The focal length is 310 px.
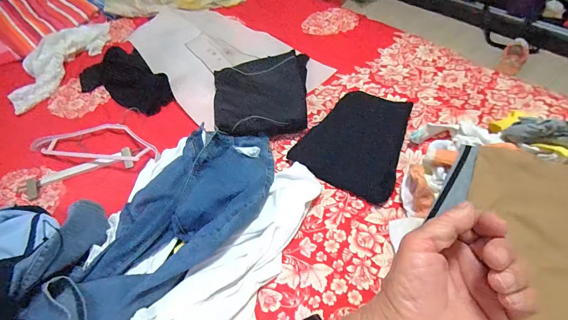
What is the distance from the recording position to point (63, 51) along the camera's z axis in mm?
1149

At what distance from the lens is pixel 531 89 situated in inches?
34.60

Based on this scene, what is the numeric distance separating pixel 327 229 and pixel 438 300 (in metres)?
0.46

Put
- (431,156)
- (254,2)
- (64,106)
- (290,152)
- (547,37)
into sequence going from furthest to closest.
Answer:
(547,37), (254,2), (64,106), (290,152), (431,156)

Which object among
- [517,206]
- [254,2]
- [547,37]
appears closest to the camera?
[517,206]

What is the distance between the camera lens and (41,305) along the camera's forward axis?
0.58 m

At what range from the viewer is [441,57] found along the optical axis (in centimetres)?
99.7

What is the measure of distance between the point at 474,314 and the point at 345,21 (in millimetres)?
1181

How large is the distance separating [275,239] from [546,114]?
0.75 meters

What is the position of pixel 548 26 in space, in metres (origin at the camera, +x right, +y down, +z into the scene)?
(1.325, -0.670, 1.581)

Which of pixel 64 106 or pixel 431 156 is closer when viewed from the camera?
pixel 431 156

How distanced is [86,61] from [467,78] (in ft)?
4.47

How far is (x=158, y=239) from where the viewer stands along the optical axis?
2.066ft

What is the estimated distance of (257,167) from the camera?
28.84 inches

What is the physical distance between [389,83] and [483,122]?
275 millimetres

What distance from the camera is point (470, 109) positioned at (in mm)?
831

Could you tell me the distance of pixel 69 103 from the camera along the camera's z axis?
1.01 meters

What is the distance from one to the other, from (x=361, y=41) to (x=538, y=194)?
0.80 m

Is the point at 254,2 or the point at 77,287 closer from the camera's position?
the point at 77,287

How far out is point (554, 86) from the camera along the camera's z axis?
4.670ft

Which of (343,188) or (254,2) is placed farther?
(254,2)

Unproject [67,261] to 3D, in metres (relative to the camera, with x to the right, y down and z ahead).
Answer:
(-0.421, 0.197, 0.611)

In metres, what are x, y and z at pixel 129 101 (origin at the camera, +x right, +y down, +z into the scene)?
(-0.497, -0.190, 1.011)
